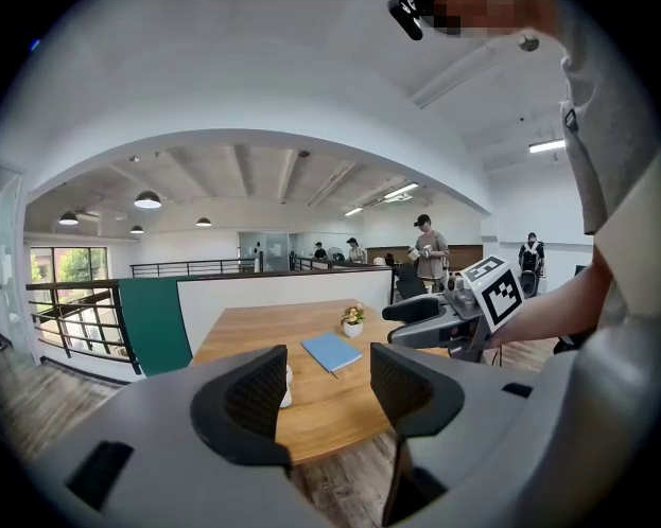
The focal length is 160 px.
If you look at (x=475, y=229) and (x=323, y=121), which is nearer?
(x=323, y=121)

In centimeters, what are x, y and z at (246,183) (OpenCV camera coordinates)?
(-296.9, -286.5, 496.6)

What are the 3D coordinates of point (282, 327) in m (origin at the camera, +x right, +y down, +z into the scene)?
(-0.251, 0.334, 0.791)

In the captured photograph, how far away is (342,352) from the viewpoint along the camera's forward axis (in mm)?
566

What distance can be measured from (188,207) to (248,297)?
21.993 feet

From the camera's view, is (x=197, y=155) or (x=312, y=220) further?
(x=312, y=220)

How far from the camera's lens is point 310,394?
36.4cm

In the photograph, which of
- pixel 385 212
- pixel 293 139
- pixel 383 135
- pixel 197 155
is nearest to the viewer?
pixel 293 139

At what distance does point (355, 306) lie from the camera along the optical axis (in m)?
0.734

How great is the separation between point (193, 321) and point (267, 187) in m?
5.910

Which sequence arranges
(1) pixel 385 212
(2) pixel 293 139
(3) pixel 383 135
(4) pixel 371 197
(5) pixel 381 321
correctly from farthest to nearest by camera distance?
1. (1) pixel 385 212
2. (4) pixel 371 197
3. (3) pixel 383 135
4. (2) pixel 293 139
5. (5) pixel 381 321

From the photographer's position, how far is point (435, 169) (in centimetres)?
180.0

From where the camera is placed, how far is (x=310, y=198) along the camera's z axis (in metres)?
6.264

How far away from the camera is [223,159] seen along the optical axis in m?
3.379

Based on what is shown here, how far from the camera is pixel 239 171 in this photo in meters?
3.945

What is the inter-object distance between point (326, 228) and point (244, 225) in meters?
3.278

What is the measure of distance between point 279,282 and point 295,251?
568.6cm

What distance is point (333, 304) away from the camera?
3.913 feet

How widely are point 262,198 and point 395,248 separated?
550.9 cm

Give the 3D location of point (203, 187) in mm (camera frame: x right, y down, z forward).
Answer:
(-4273, -2613, 4236)

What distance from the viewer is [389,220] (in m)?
5.821

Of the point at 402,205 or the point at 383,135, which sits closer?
the point at 383,135

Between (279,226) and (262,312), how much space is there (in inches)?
229.82
